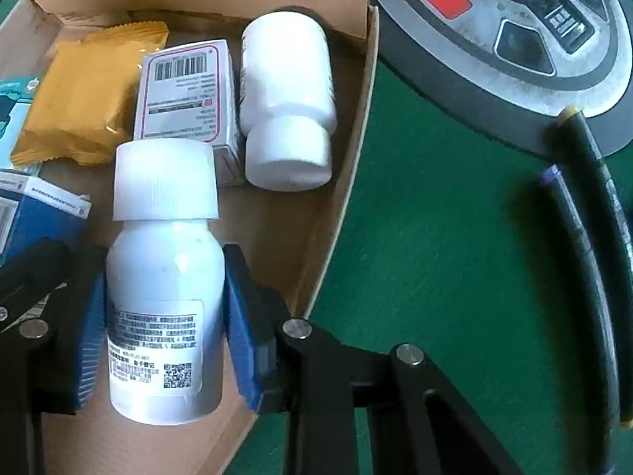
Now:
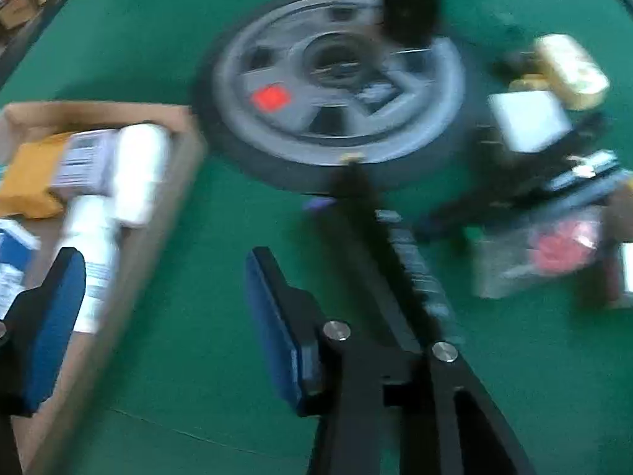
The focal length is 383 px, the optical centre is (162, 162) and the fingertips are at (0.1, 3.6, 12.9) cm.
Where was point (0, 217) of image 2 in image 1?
[27, 169]
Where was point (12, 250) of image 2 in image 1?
[42, 224]
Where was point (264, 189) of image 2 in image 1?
[465, 133]
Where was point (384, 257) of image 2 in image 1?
[620, 256]
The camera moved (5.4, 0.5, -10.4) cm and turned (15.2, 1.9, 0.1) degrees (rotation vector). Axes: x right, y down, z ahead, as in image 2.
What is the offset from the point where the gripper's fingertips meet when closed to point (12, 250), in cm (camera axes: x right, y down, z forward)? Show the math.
In image 1: (42, 224)
Lens distortion: significant, but it mostly cancels in the depth
Corrected for the turn = (42, 224) rotated by (-15.2, -1.9, -0.1) degrees = (17, 337)
Disparity in y = 337 − 250 = 87 px
Pixels from centre = 337 − 162 = 175 px
Depth = (focal length × move down − pixels from centre × move ahead) ÷ disparity = (383 × 0.5 − 175 × (-10.4)) ÷ 87 = (191.5 − (-1820)) ÷ 87 = 2011.5 ÷ 87 = 23.1 cm
Right of the camera ≈ -9.7 cm
Down from the camera ≈ 5.7 cm
Offset = (right, down, depth) − fingertips = (-9.7, 5.7, 23.1) − (0.1, 3.6, 12.9) = (-9.8, 2.1, 10.2) cm
Between the fingers? no
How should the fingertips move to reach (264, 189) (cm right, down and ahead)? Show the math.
In image 1: (465, 133)
Lens distortion: too large to triangulate
Depth by eye ≈ 22.0 cm
Right of the camera = (x − centre x) × depth ÷ focal length = (264 − 162) × 22.0 ÷ 383 = 5.9 cm
Down from the camera = (y − centre y) × depth ÷ focal length = (189 − 162) × 22.0 ÷ 383 = 1.6 cm
Offset = (right, down, depth) − fingertips = (5.9, 1.6, 22.0) − (0.1, 3.6, 12.9) = (5.8, -2.0, 9.1) cm
Between the fingers? no
